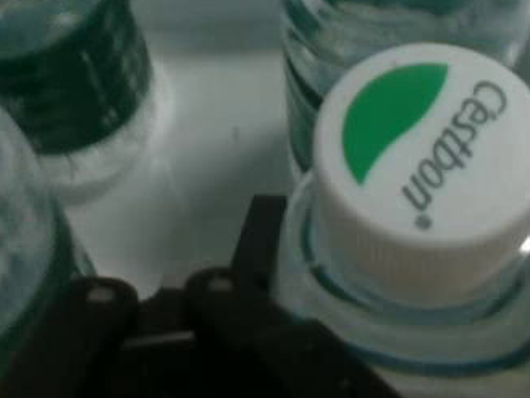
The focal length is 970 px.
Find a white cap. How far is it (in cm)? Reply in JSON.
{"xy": [432, 143], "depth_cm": 13.5}
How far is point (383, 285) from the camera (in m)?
0.139
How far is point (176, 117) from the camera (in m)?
0.348
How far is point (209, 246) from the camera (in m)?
0.323
